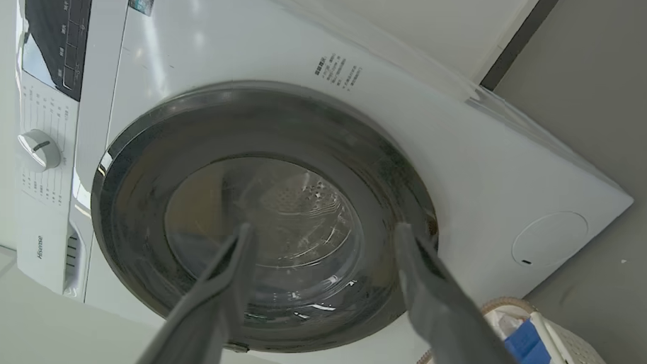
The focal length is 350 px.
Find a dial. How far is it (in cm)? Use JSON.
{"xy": [38, 149], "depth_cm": 45.0}
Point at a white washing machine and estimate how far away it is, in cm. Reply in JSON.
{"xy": [227, 109], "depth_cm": 37.1}
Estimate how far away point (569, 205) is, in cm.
49.2
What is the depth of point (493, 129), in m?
0.42
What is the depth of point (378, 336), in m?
0.67
